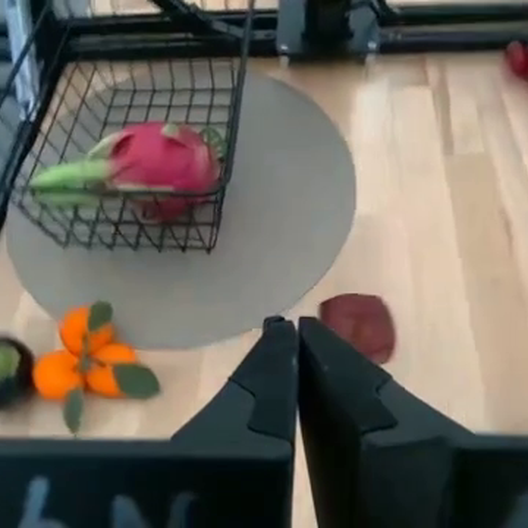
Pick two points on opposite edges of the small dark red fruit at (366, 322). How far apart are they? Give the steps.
Real size ≈ 5.6 cm
Opposite edges: (333, 296), (395, 344)
Apparent size = √((395 − 333)² + (344 − 296)²) = 78 px
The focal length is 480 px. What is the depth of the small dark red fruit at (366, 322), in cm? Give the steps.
Distance from the camera = focal length × real size ÷ apparent size = 480 × 5.6 ÷ 78 = 34.5 cm
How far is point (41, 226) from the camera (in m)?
0.496
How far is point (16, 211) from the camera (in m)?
0.516
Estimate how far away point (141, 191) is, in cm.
40.4
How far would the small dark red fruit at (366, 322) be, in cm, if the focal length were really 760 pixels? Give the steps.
Distance from the camera = focal length × real size ÷ apparent size = 760 × 5.6 ÷ 78 = 54.6 cm
